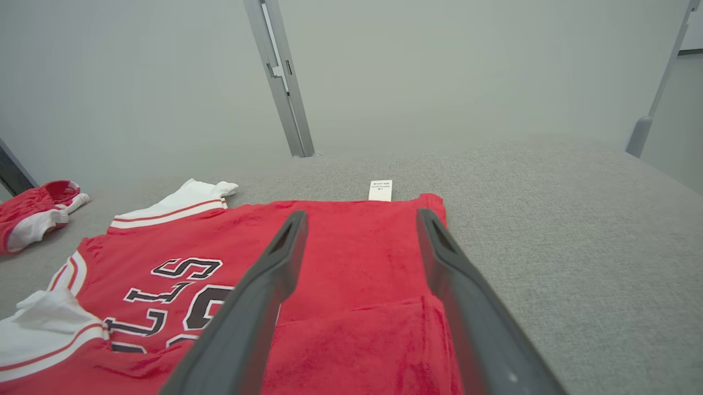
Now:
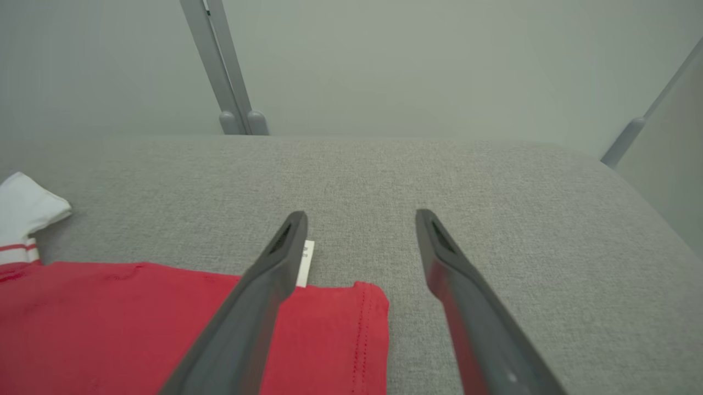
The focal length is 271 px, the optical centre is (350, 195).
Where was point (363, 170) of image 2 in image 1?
[413, 155]
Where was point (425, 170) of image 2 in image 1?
[456, 150]
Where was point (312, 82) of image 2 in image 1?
[359, 124]
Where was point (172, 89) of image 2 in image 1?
[257, 143]
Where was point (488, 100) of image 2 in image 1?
[503, 119]
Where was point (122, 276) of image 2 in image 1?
[285, 206]
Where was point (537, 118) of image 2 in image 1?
[550, 128]
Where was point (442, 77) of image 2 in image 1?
[461, 107]
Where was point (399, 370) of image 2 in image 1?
[455, 228]
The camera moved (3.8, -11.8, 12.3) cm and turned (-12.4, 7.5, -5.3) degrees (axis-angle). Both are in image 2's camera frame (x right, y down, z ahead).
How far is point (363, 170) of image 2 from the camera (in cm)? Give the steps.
Same point in image 1: (413, 155)
Lens distortion: small
Corrected for the turn = (413, 155) rotated by (12.4, -7.5, 5.3) degrees = (385, 98)
Parallax in y = 98 - 170 = -72 px
Pixels from centre = 98 - 195 = -97 px
Depth = (focal length * move down - pixels from centre * move ahead) / parallax = (271 * (-11.8) - (-97) * 12.3) / (-72) = (-3197.8 - (-1193.1)) / (-72) = -2004.7 / (-72) = 27.8 cm
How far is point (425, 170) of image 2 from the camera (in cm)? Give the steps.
Same point in image 1: (456, 150)
Lens distortion: small
Corrected for the turn = (456, 150) rotated by (12.4, -7.5, 5.3) degrees = (428, 99)
Parallax in y = 99 - 170 = -71 px
Pixels from centre = 99 - 195 = -96 px
Depth = (focal length * move down - pixels from centre * move ahead) / parallax = (271 * (-11.8) - (-96) * 12.3) / (-71) = (-3197.8 - (-1180.8)) / (-71) = -2017 / (-71) = 28.4 cm
